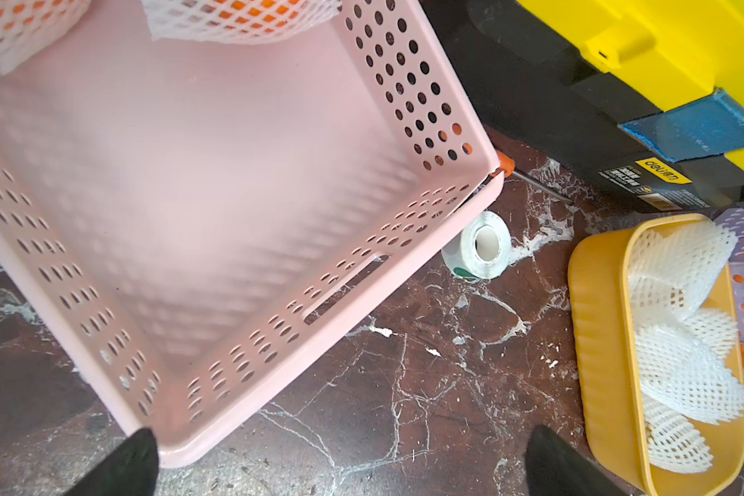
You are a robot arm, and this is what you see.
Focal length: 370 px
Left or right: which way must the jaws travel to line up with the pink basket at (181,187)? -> Left
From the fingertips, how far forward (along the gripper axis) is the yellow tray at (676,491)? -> About 13.7cm
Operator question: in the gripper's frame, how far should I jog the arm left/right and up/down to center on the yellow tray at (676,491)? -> Right by 30.2cm; down by 25.9cm
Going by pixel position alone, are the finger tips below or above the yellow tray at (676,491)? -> Above
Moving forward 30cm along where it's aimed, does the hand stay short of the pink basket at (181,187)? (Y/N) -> N
